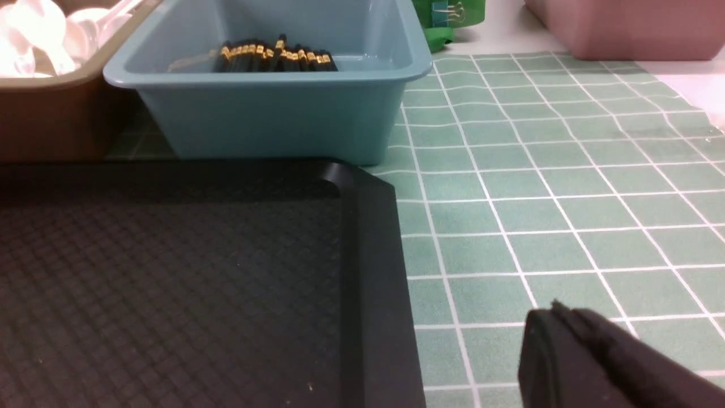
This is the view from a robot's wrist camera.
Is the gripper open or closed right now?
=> Can't tell from this view
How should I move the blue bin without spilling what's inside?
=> Hold it by the rim on opposite sides and keep it level.
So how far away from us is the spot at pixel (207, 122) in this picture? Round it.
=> The scene depth at the spot at pixel (207, 122) is 15 inches.
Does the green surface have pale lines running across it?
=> Yes, pale lines form a grid across the green surface.
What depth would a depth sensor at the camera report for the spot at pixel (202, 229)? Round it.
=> From the lens, the spot at pixel (202, 229) is about 14 inches away.
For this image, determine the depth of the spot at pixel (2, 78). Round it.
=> In camera coordinates, the spot at pixel (2, 78) has a depth of 14 inches.
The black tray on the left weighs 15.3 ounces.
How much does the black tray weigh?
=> 15.3 ounces
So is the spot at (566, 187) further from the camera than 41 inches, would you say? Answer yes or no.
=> No
